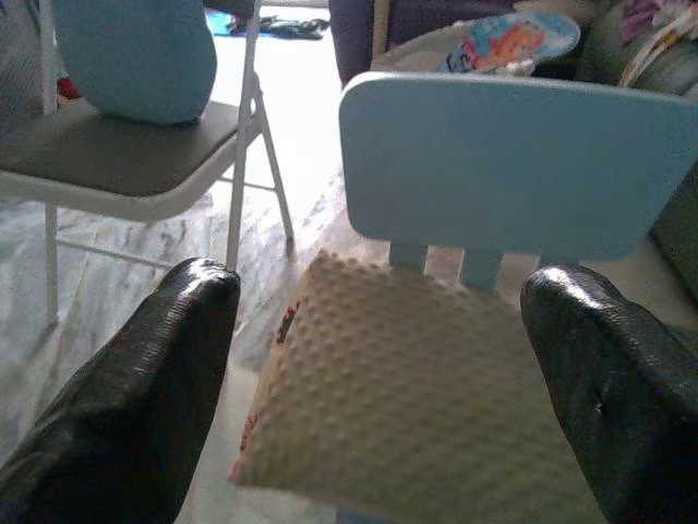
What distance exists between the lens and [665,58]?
1129 millimetres

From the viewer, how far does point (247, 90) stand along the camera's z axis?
760 millimetres

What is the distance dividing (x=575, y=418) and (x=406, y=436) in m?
0.365

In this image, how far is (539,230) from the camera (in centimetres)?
50.3

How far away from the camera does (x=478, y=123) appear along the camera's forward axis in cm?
44.6

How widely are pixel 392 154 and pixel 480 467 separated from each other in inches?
12.43

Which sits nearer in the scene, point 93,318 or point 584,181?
point 584,181

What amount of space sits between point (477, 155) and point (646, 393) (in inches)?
16.94

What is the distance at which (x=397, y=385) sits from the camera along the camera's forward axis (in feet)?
1.460

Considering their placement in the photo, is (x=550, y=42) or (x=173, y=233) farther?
(x=550, y=42)

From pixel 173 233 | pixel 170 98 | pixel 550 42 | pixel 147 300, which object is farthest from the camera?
pixel 550 42

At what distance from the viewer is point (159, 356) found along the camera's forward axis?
0.213 ft

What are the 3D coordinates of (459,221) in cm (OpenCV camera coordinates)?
(11.9, -4.7, 50.4)

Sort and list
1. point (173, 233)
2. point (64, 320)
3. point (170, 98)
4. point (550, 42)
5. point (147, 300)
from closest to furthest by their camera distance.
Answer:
point (147, 300)
point (170, 98)
point (64, 320)
point (173, 233)
point (550, 42)

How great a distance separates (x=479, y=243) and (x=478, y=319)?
3.42 inches

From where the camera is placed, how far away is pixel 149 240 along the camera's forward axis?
1157 millimetres

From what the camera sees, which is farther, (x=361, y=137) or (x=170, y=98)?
(x=170, y=98)

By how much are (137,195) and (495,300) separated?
1.714ft

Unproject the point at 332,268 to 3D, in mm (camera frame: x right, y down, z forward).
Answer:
(-27, 7, 542)

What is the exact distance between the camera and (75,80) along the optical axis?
799 millimetres

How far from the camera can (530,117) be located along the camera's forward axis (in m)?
0.439

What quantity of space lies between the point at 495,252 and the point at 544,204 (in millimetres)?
78

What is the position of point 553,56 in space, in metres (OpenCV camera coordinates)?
(0.603, -0.625, 1.345)
